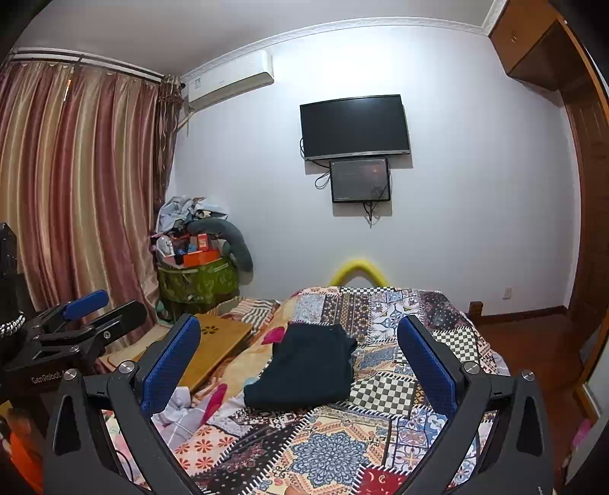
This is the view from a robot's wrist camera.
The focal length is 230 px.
What's the distance to pixel (462, 265) from the camera position? Answer in feet. I'd say 4.6 feet.
What's the distance to pixel (447, 157) from the camera position? Answer in feet. I'd say 4.2 feet.
What's the distance to pixel (103, 209) from the camera position? Answer in feet. I'd say 4.2 feet.
What's the distance to pixel (377, 329) from the camera position? Answer in feet. I'd say 2.6 feet.
What's the distance to pixel (279, 323) from the camera position? Answer in feet. I'd say 3.0 feet.
What's the distance to pixel (298, 383) from the camera position? Answer in feet. I'd say 1.6 feet.
From this vantage point, how far off is pixel (217, 260)? Answer in feet. Approximately 5.7 feet.
Distance from pixel (103, 209) to pixel (462, 265)? Answer in feet. That's roughly 8.7 feet.
